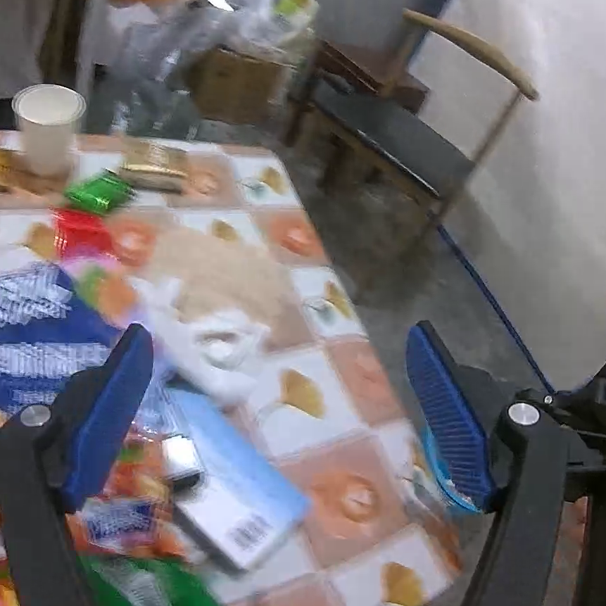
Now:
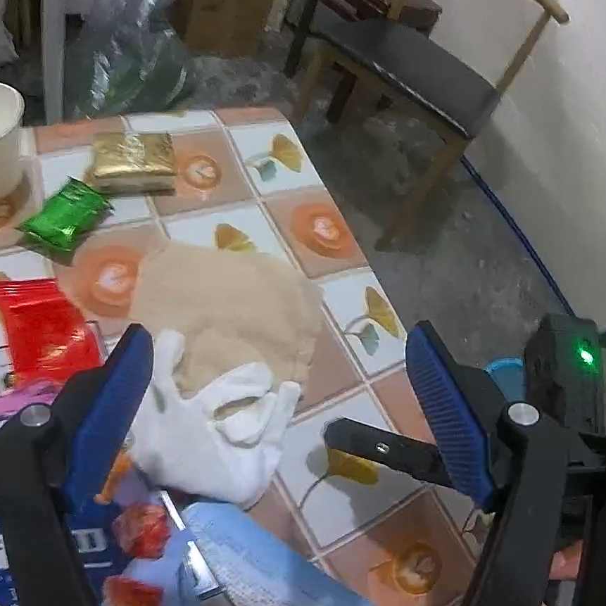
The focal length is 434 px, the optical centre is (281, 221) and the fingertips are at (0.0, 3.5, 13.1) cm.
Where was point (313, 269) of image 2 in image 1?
[286, 260]
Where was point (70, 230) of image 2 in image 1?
[106, 201]
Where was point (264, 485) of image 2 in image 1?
[233, 398]
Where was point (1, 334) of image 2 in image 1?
[40, 263]
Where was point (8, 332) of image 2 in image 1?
[46, 261]
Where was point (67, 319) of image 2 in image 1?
[98, 254]
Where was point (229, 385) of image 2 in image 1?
[214, 321]
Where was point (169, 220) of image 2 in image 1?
[179, 211]
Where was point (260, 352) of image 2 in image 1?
[240, 305]
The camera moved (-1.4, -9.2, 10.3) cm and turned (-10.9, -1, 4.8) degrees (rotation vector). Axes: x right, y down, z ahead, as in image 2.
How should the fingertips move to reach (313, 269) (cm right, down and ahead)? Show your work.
Match in image 1: (286, 260)
Lens distortion: small
With the camera's turn undone = (286, 260) rotated by (10.9, 1, -4.8) degrees = (293, 176)
Parallax in y = 176 - 269 = -93 px
Pixels from centre = 176 - 221 = -45 px
Depth = (focal length × move down - pixels from centre × move ahead) / parallax = (434 × (-9.2) - (-45) × 10.3) / (-93) = (-3992.8 - (-463.5)) / (-93) = -3529.3 / (-93) = 37.9 cm
Right of the camera = (x - centre x) × depth / focal length = (313 - 281) × 37.9 / 434 = 2.8 cm
Down from the camera = (y - centre y) × depth / focal length = (269 - 221) × 37.9 / 434 = 4.2 cm
Offset = (right, down, depth) - fingertips = (2.8, 4.2, 37.9) - (0.0, 3.5, 13.1) = (2.8, 0.7, 24.8) cm
Would the fingertips close on that exact spot? no
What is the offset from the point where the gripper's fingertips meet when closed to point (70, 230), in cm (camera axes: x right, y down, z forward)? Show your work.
Match in image 1: (106, 201)
Lens distortion: large, but it has little effect on this depth
With the camera's turn undone = (106, 201) rotated by (10.9, 1, -4.8) degrees = (106, 132)
Parallax in y = 132 - 230 = -98 px
Pixels from centre = 132 - 221 = -89 px
Depth = (focal length × move down - pixels from centre × move ahead) / parallax = (434 × (-9.2) - (-89) × 10.3) / (-98) = (-3992.8 - (-916.7)) / (-98) = -3076.1 / (-98) = 31.4 cm
Right of the camera ≈ -16.7 cm
Down from the camera ≈ 0.7 cm
Offset = (right, down, depth) - fingertips = (-16.7, 0.7, 31.4) - (0.0, 3.5, 13.1) = (-16.7, -2.8, 18.3) cm
Would the fingertips close on that exact spot? no
